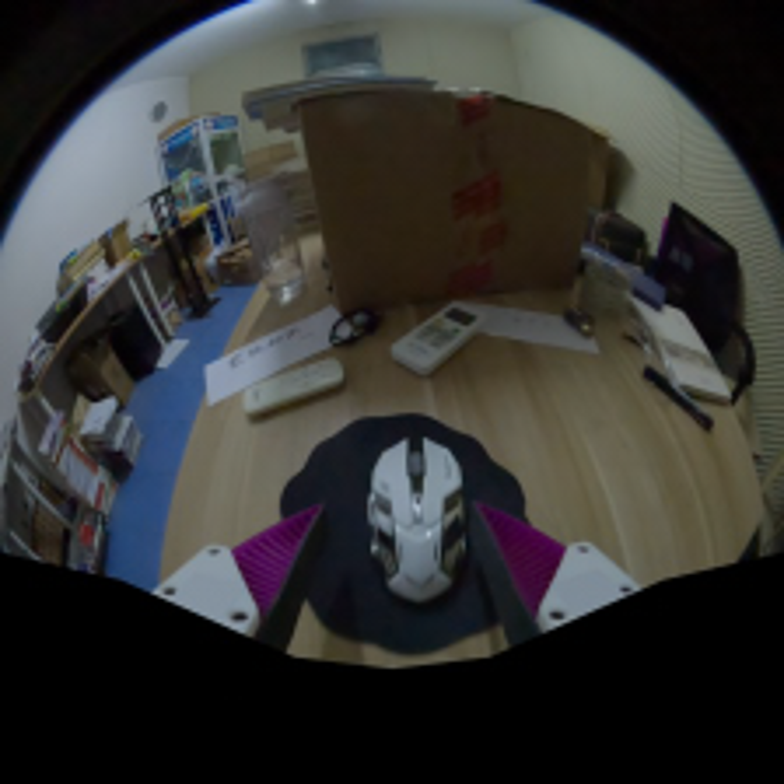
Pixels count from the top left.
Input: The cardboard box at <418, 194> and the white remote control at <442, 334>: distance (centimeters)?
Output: ~17.7 cm
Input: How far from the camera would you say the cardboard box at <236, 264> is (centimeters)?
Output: ~214.6 cm
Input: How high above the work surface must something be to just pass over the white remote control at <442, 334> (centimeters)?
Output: ~1.9 cm
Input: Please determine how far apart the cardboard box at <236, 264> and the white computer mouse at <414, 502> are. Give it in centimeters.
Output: ~261.5 cm
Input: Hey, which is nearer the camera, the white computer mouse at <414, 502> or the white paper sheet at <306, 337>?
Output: the white computer mouse
